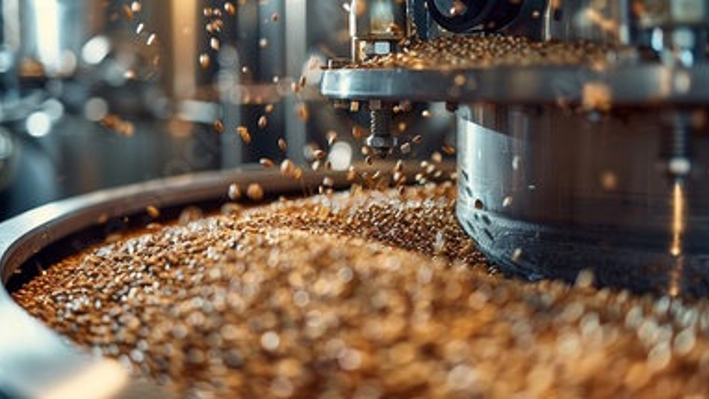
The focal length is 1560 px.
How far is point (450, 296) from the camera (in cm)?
73.0
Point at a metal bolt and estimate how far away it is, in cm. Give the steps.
Position in the image: (381, 128)
Edge pixels: (379, 101), (383, 156)
Size in the image = √((383 - 379)² + (156 - 101)²) = 55 px
True size ≈ 3.3 cm
Distance from the camera = focal length × true size / size in the image = 1560 × 3.3 / 55 = 93.6 cm
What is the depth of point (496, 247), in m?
0.85
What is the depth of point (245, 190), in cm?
113.0
